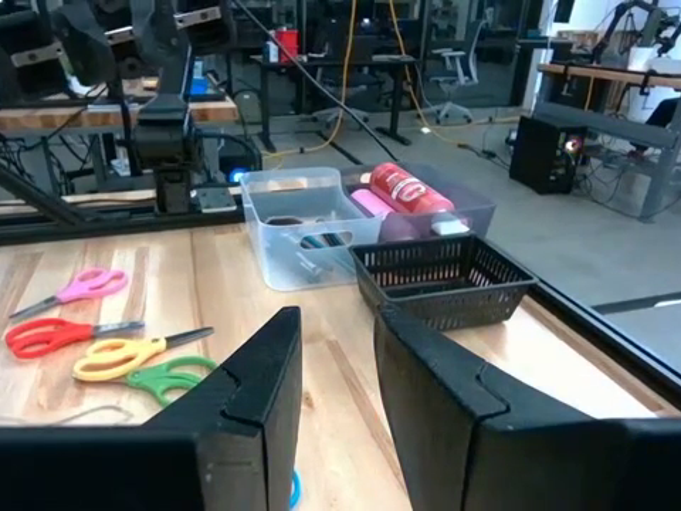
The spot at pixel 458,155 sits 14.9 feet from the camera.
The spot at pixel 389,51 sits 15.2 feet from the camera.
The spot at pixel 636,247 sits 9.1 feet from the camera.
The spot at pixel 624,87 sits 11.7 feet from the camera.
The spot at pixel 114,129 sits 4.9 feet from the camera.
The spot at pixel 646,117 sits 11.6 feet from the camera.
